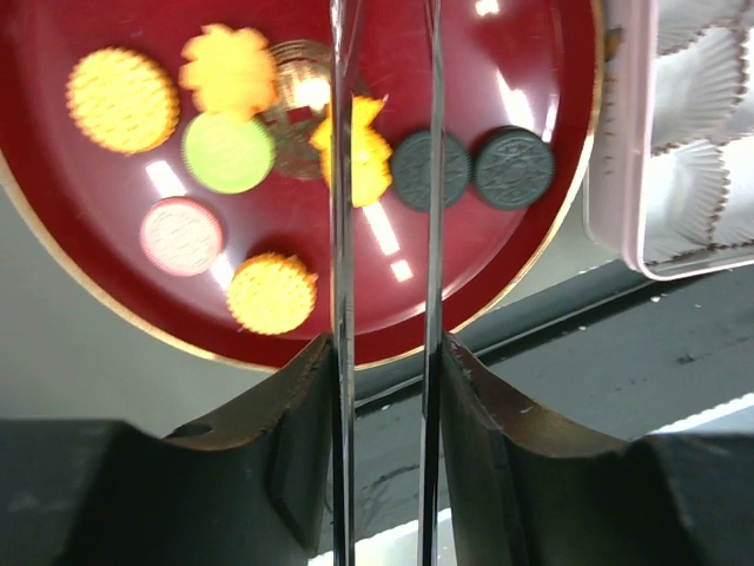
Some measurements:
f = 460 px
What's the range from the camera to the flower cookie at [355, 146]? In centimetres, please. 24.1 centimetres
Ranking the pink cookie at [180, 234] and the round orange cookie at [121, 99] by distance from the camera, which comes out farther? the pink cookie
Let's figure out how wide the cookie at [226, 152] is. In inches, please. 1.9 inches
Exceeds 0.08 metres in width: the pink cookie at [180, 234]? no
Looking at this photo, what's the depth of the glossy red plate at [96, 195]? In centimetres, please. 25.5 centimetres
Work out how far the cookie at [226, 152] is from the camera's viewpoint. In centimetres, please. 24.2 centimetres
